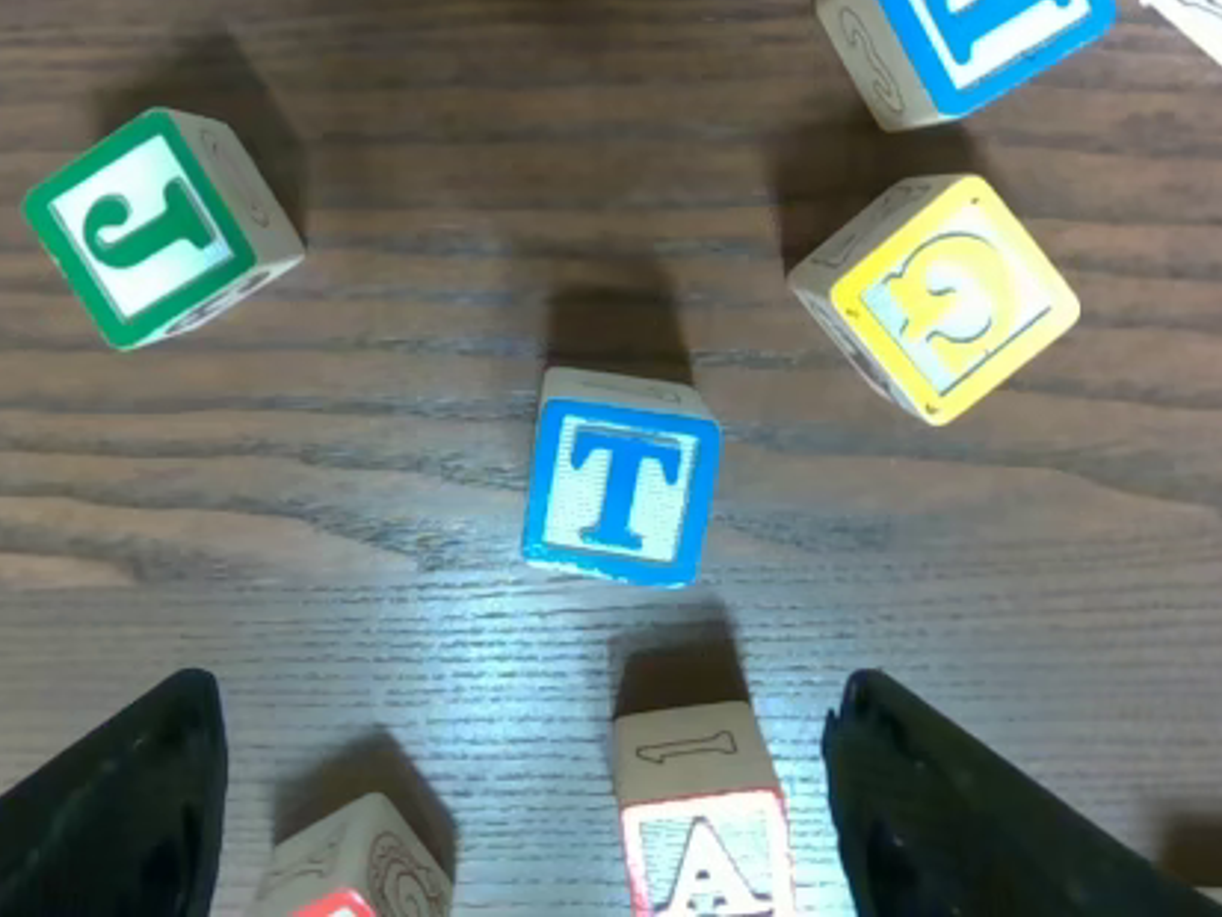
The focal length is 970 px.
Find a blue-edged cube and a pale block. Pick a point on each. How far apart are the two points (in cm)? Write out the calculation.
Blue-edged cube: pixel (625, 457), depth ≈ 15.9 cm
Pale block: pixel (693, 767), depth ≈ 17.8 cm
Gap across the image ≈ 6.1 cm
Depth gap = 17.8 - 15.9 = 1.9 cm
Total distance = sqrt(gap across the image^2 + depth gap^2) = sqrt(6.1^2 + 1.9^2) = 6.4 cm
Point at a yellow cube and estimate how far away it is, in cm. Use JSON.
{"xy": [930, 285], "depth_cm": 15.2}
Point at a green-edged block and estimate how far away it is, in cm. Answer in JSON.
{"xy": [161, 223], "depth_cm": 15.6}
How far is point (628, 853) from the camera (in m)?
0.174
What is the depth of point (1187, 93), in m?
0.173
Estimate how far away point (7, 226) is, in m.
0.188
